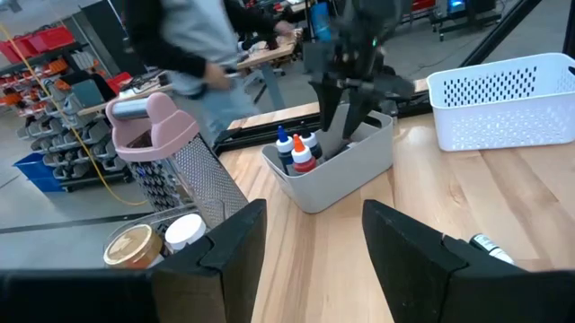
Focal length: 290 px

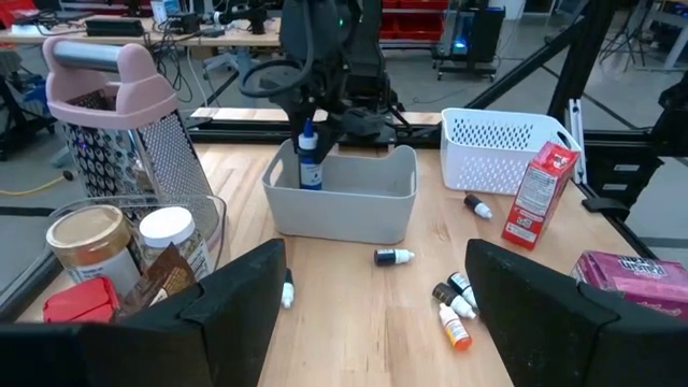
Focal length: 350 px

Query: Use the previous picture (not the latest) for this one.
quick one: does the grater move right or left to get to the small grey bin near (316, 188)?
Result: Right
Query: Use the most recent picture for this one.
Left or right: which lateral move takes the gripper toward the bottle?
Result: Left
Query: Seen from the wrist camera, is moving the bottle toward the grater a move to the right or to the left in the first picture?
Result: Left
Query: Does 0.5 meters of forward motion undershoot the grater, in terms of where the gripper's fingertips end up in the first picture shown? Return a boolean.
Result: False
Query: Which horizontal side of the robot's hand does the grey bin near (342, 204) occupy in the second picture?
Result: Left
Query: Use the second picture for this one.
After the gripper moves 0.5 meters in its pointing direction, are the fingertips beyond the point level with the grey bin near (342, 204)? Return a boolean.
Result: True
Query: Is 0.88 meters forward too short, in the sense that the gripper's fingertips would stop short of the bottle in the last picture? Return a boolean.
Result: False
